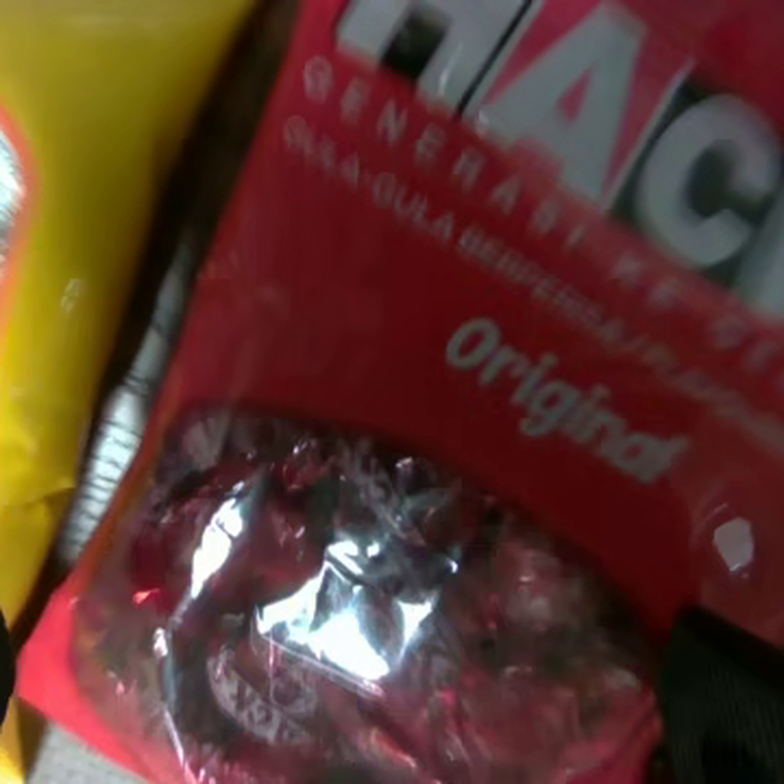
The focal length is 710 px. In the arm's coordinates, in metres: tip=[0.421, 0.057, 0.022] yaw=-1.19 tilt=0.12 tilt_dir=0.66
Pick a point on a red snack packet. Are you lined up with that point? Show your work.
Red snack packet: at (591, 371)
Going straight down, the gripper lands at: (320, 633)
Error right in the image ≈ 0.030 m
Error up in the image ≈ 0.038 m
Image right, in the arm's axes = (cos(yaw), sin(yaw)) = (cos(-1.19), sin(-1.19)) = (0.372, -0.928)
Image up, in the arm's axes = (-sin(yaw), cos(yaw)) = (0.928, 0.372)
Move = error right × image right + error up × image up = 0.030 × (0.372, -0.928) + 0.038 × (0.928, 0.372) = (0.046, -0.014) m
New position = tip + move = (0.421, 0.057) + (0.046, -0.014) = (0.467, 0.043) m
Length of the move = √(0.046² + (-0.014)²) = 0.048 m
Lined up (within 0.02 m)? 0.048 ≥ 0.02, so no
